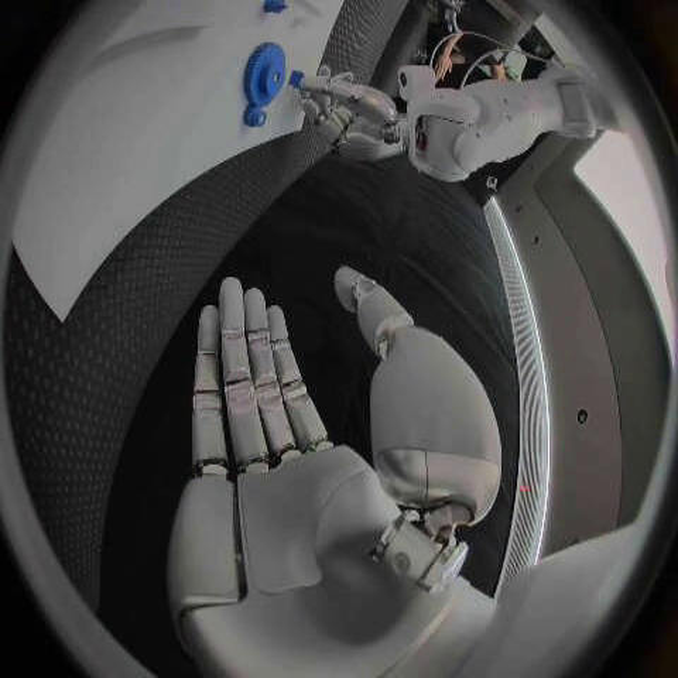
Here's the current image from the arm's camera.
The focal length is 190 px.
The camera is separated from the spot at [167, 252] by 5.7 inches.
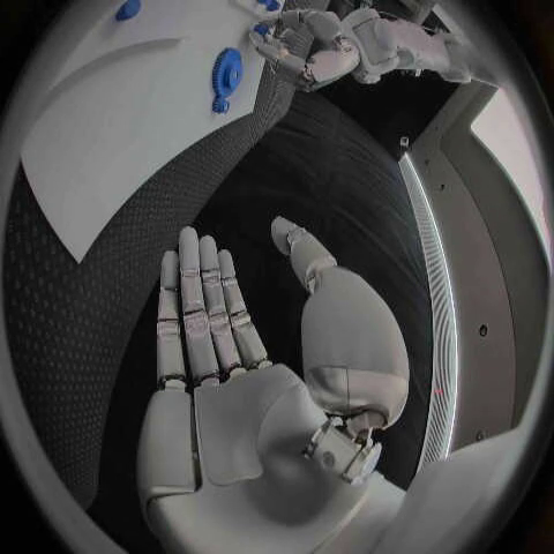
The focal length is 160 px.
The camera is separated from the spot at [164, 132] by 4.7 inches.
